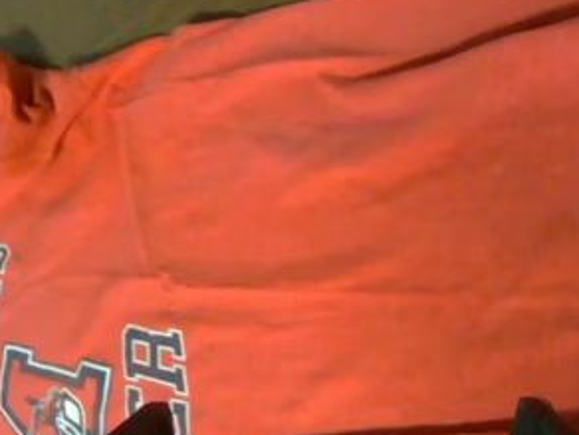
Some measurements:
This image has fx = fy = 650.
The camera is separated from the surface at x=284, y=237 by 33 centimeters.
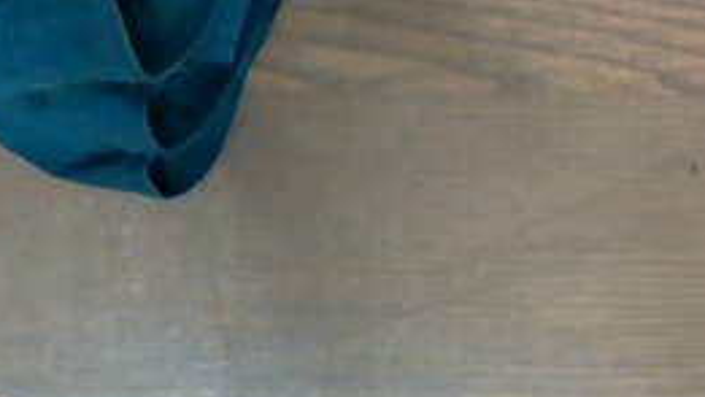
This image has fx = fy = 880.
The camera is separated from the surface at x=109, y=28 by 30 centimeters.
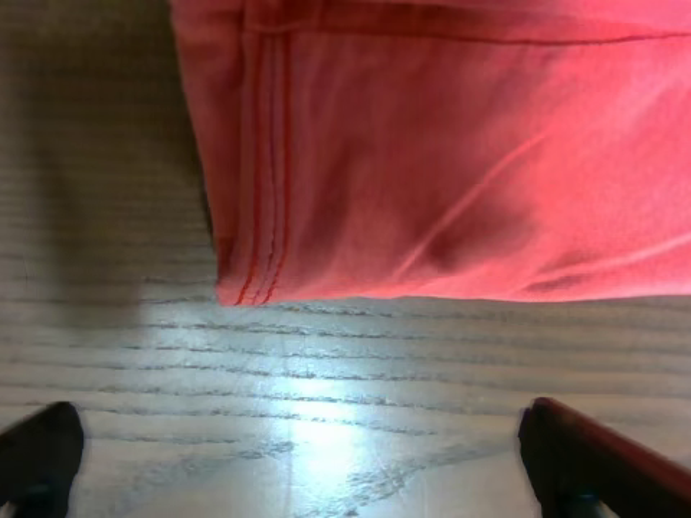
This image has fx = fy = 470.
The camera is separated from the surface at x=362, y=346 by 14 centimeters.
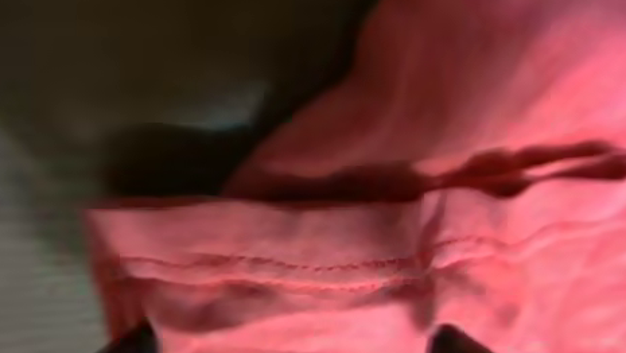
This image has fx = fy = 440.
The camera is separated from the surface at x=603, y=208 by 11 centimeters.
